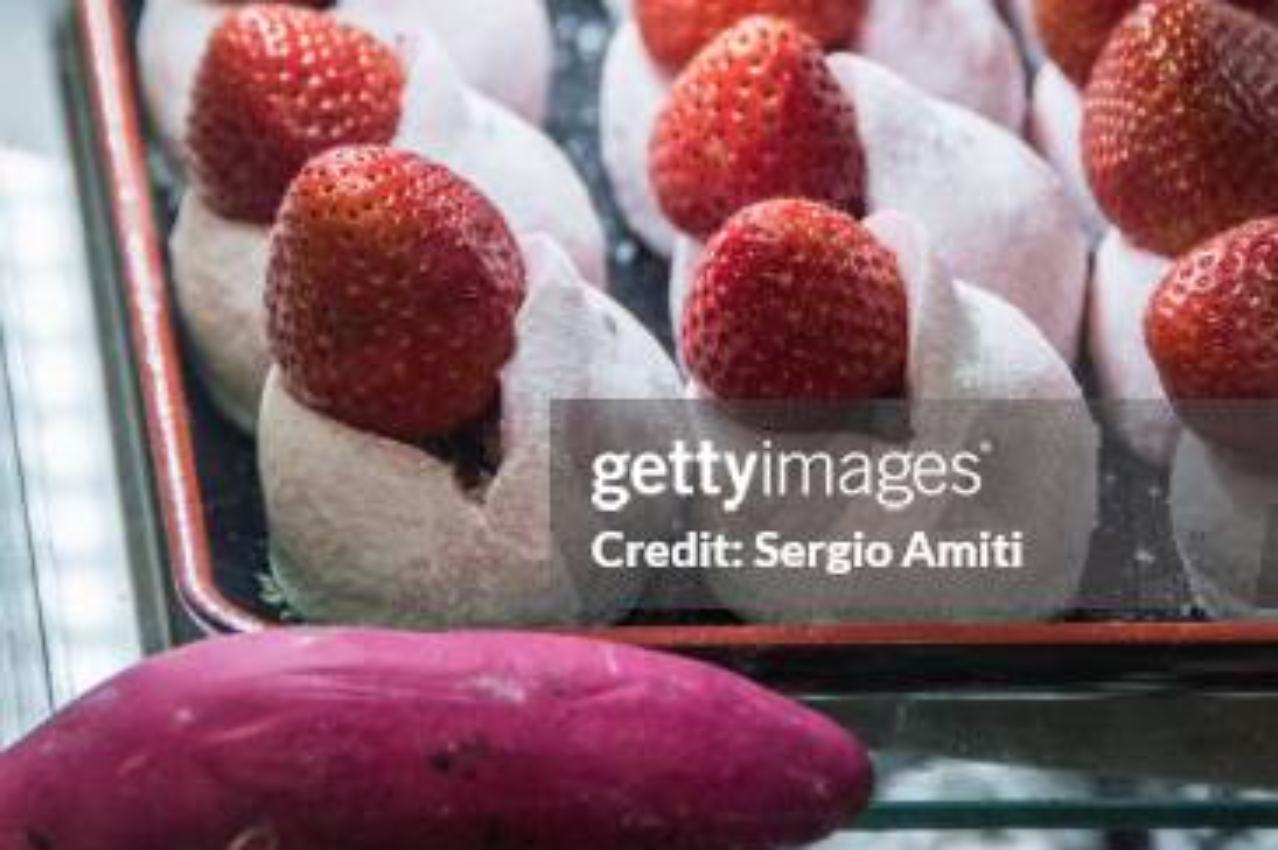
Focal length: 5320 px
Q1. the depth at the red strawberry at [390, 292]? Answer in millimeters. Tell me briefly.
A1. The camera is 676 millimeters from the red strawberry at [390, 292].

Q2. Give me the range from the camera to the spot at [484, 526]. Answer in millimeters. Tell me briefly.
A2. That's 671 millimeters.

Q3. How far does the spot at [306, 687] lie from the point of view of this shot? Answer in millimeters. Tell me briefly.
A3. Somewhere near 637 millimeters.

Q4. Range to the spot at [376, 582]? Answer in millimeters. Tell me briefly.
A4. It's about 677 millimeters away.

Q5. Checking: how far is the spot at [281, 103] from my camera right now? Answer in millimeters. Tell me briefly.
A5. 727 millimeters or so.

